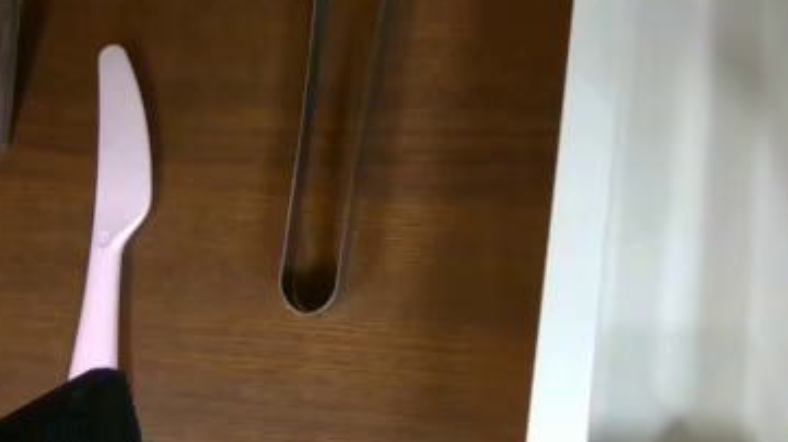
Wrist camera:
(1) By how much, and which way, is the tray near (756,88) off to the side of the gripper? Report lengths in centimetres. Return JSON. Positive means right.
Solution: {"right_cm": 11}
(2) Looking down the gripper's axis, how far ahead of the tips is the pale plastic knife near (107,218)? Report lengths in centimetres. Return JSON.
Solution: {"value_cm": 16}
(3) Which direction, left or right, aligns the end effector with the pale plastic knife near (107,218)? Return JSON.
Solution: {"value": "left"}
